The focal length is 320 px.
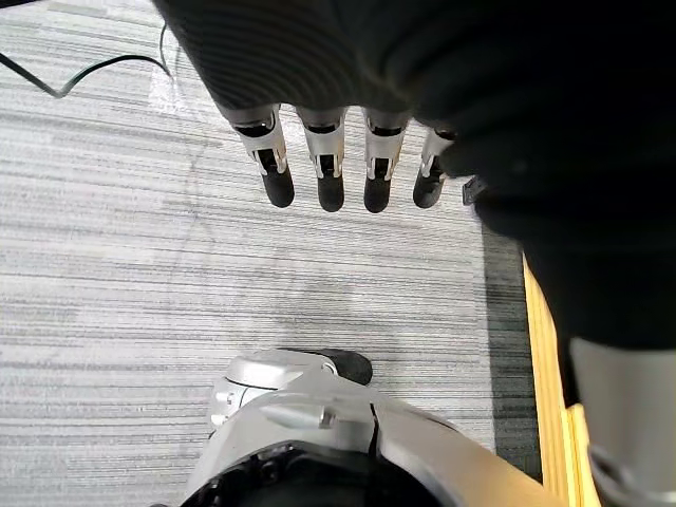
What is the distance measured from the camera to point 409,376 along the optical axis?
60.4 centimetres

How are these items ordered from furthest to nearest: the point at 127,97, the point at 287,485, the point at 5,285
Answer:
1. the point at 127,97
2. the point at 5,285
3. the point at 287,485

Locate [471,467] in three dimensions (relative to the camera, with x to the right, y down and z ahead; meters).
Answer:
(0.042, 0.069, 0.110)

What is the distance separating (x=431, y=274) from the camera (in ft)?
2.177

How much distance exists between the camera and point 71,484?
458mm

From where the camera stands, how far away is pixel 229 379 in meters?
0.296

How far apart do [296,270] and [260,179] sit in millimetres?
196

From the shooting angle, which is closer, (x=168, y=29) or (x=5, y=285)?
(x=5, y=285)

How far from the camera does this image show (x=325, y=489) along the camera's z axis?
0.340ft

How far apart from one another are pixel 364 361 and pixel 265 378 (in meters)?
0.327

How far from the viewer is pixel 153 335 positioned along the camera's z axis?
0.524 m

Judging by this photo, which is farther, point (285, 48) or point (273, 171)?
point (273, 171)

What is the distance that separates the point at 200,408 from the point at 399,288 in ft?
1.330

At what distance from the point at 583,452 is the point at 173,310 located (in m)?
0.646

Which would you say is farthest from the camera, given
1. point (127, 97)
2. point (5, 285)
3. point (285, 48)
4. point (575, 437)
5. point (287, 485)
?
point (127, 97)

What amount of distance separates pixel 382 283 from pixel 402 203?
0.604 feet

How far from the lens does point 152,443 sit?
49.1cm

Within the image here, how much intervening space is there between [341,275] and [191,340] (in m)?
0.283

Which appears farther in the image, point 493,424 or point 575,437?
point 493,424

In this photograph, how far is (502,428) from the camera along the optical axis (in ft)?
2.038

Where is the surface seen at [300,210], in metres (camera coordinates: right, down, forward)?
(-0.095, -0.105, 0.631)

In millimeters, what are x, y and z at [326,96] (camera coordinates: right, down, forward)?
(-6, -45, 87)

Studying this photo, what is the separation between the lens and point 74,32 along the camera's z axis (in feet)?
1.991
